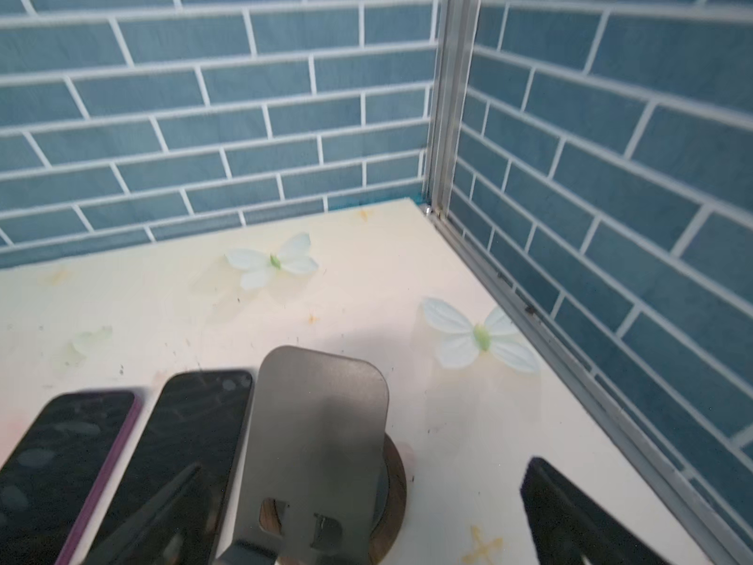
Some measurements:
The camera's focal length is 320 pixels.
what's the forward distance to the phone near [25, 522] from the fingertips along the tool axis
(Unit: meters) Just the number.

0.054

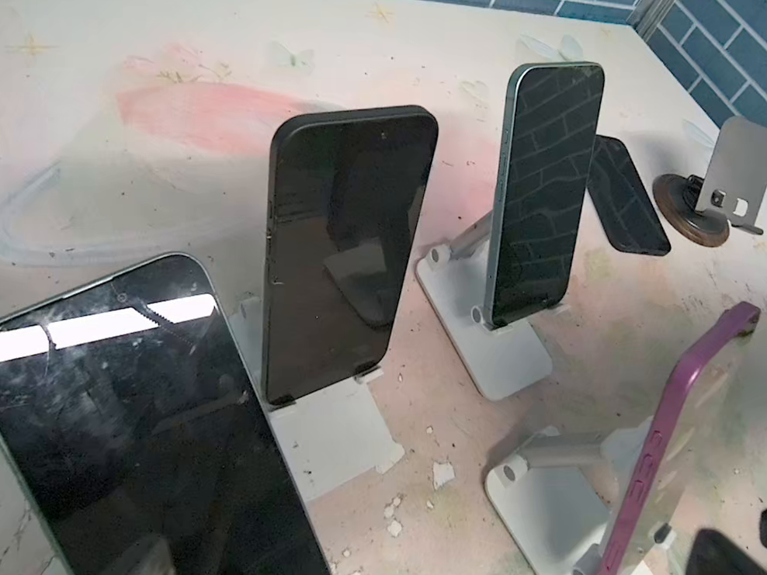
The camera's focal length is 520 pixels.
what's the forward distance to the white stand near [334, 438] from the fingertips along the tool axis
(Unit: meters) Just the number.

0.161

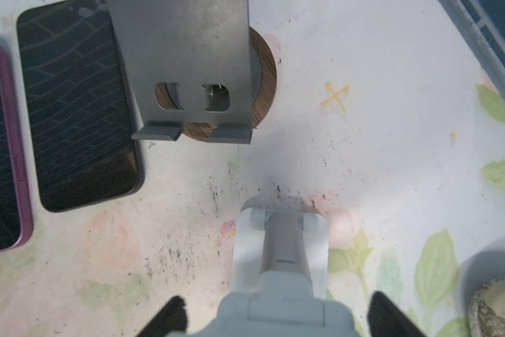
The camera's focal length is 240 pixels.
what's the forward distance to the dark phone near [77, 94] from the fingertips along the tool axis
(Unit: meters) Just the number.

0.124

